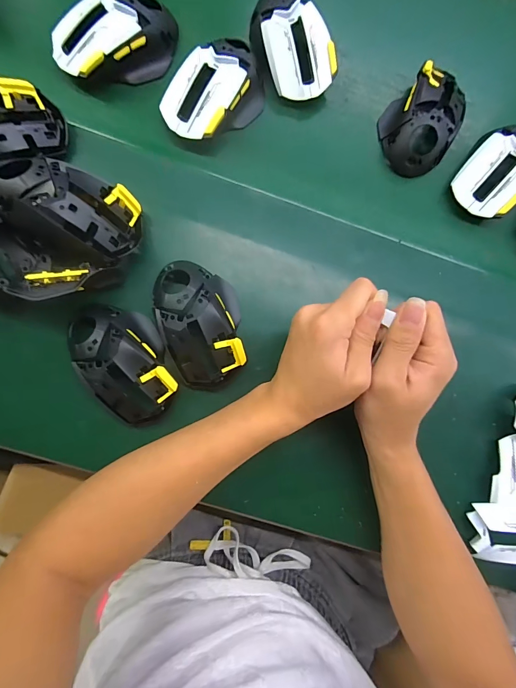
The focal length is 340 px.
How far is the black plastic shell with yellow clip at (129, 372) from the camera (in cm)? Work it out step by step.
Edges: (82, 310), (164, 412)
Real span ≈ 11.4 cm
Span in pixels = √((164 - 82)² + (412 - 310)²) = 131 px
Depth = focal length × real span / span in pixels = 340 × 11.4 / 131 = 29.6 cm
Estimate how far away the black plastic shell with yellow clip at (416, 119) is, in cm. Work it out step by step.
Edges: (457, 84), (388, 165)
Real span ≈ 11.0 cm
Span in pixels = √((457 - 388)² + (165 - 84)²) = 106 px
Depth = focal length × real span / span in pixels = 340 × 11.0 / 106 = 35.3 cm
